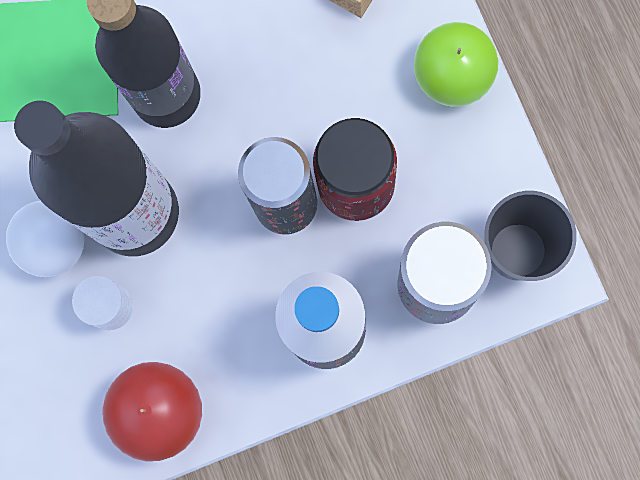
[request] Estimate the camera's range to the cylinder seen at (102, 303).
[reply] The depth is 0.976 metres.
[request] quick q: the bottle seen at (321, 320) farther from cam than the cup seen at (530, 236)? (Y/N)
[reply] N.
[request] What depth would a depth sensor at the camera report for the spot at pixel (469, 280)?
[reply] 0.894 metres.
